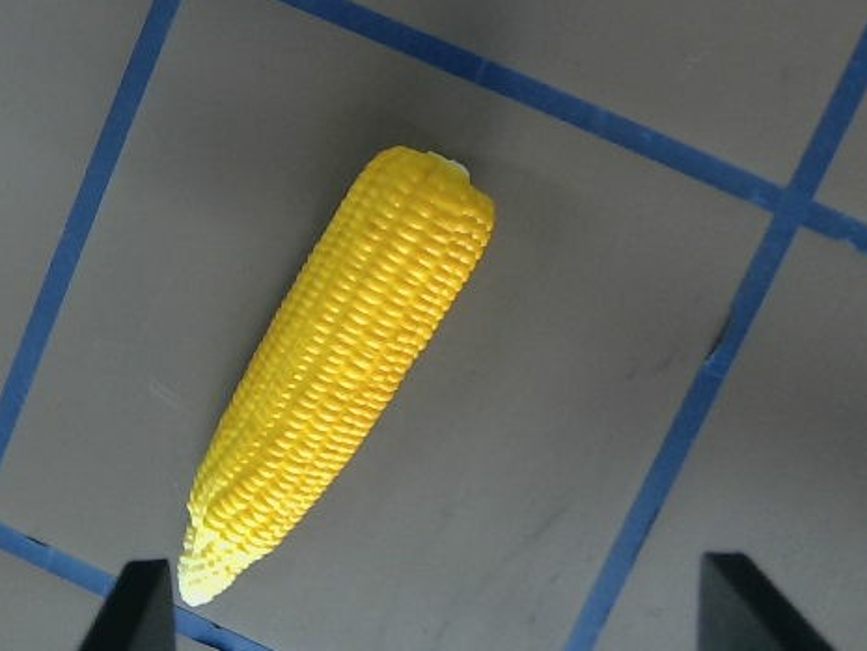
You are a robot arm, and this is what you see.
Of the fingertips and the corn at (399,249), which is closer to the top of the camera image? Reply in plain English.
The corn at (399,249) is nearer the top of the camera image than the fingertips.

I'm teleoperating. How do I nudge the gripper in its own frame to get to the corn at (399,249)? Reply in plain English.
0.00 metres to the left, 0.05 metres up and 0.12 metres forward, gripper frame.

